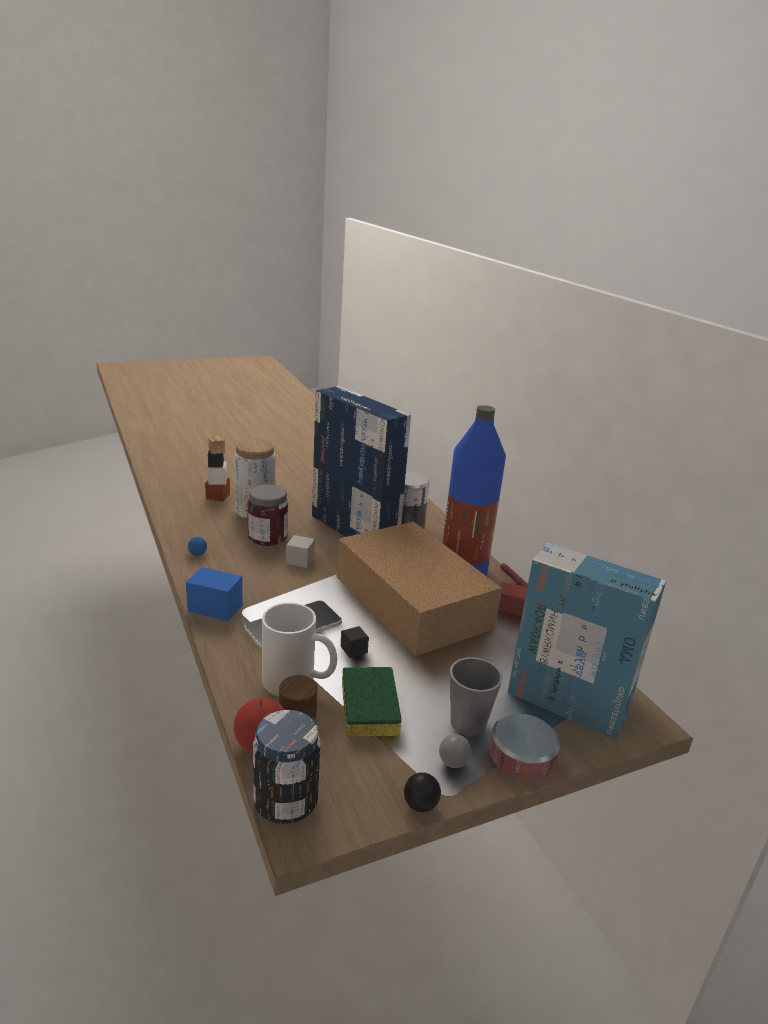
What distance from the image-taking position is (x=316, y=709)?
37.64 inches

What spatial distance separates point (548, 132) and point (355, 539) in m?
3.129

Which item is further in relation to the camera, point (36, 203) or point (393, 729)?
point (36, 203)

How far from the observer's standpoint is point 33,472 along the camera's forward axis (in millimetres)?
3620

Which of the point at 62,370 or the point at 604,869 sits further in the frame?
the point at 62,370

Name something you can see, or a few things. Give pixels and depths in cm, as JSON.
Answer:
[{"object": "can", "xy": [524, 746], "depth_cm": 88.9}, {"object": "mug", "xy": [291, 646], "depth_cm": 95.2}]

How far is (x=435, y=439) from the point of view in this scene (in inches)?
82.17

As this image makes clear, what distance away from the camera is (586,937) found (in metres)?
1.644

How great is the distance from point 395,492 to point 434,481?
0.816 metres

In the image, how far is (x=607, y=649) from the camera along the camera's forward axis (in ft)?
3.017

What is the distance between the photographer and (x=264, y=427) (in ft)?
6.287

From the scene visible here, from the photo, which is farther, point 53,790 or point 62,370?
point 62,370

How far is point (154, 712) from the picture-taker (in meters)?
2.184

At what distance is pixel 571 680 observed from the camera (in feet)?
3.165

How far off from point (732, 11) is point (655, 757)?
321.8 cm

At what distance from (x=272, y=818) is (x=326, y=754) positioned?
4.80 inches

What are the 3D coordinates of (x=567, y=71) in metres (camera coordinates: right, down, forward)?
(0.865, -2.077, 3.416)

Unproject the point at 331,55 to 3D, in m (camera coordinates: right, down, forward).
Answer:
(-0.313, -2.721, 4.319)
